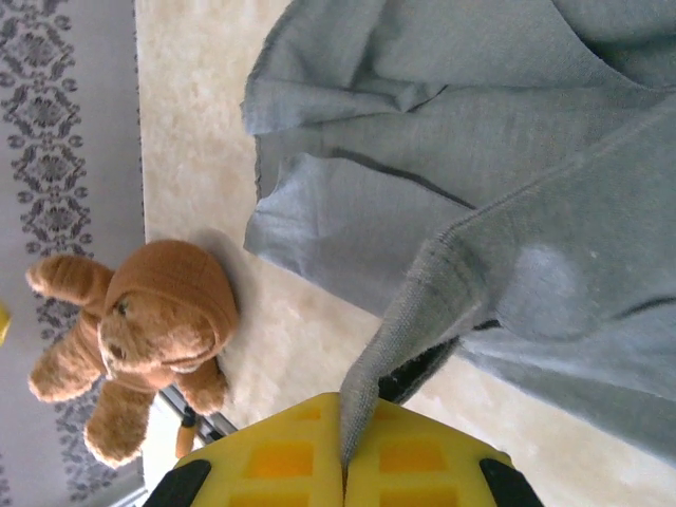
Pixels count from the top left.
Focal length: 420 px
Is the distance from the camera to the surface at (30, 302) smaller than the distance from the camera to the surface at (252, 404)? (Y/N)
N
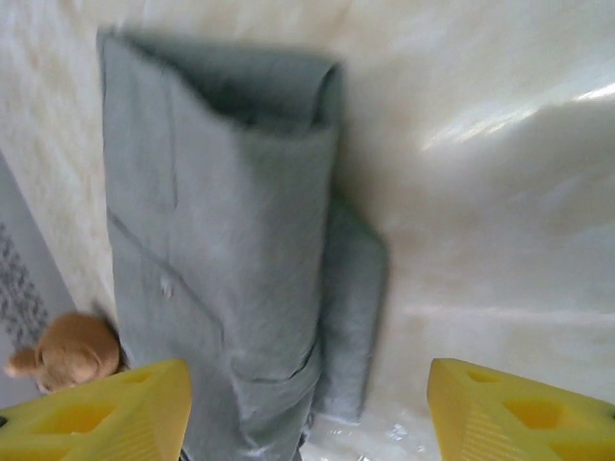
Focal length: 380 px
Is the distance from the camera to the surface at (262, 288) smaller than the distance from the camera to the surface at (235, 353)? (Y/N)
Y
